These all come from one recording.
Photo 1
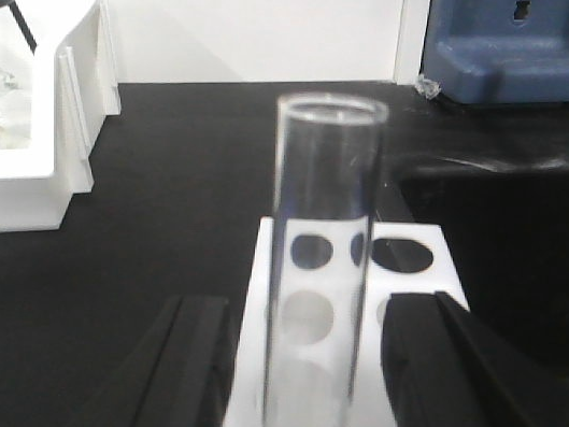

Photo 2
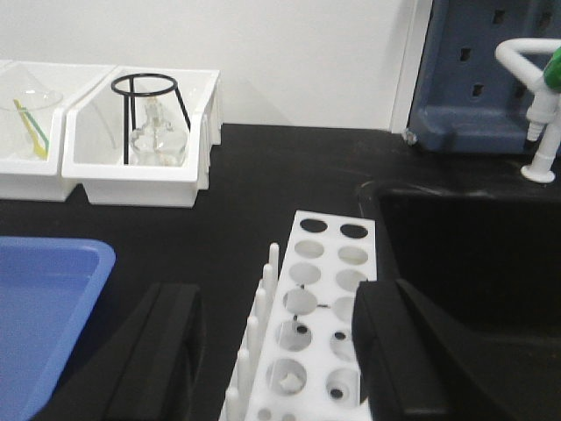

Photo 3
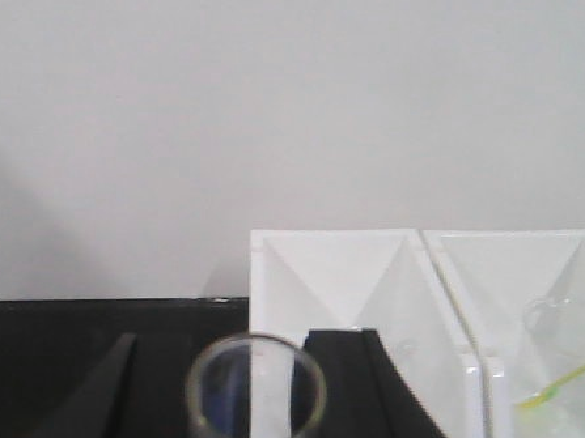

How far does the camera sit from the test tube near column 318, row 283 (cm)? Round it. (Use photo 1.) Approximately 11 cm.
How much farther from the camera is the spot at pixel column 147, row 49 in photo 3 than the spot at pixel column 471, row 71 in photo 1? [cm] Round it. 8 cm.
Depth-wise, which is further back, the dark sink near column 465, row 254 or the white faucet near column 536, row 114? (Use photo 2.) The dark sink.
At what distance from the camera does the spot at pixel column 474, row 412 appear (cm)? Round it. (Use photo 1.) Approximately 8 cm.
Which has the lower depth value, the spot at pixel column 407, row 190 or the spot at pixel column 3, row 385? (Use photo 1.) The spot at pixel column 3, row 385.
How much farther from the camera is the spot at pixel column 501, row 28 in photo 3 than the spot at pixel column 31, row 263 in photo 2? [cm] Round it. 15 cm.
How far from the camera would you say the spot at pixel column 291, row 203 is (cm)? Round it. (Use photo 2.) Approximately 56 cm.
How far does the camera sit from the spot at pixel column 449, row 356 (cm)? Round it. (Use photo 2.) Approximately 8 cm.
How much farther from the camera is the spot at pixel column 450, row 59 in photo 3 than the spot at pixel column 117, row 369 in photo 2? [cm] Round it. 50 cm.
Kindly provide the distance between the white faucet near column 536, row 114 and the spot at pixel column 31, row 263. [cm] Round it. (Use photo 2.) Approximately 51 cm.
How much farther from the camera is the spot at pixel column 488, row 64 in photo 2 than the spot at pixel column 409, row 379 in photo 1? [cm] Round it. 58 cm.
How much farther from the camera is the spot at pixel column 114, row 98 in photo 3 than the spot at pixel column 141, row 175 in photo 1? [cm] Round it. 17 cm.
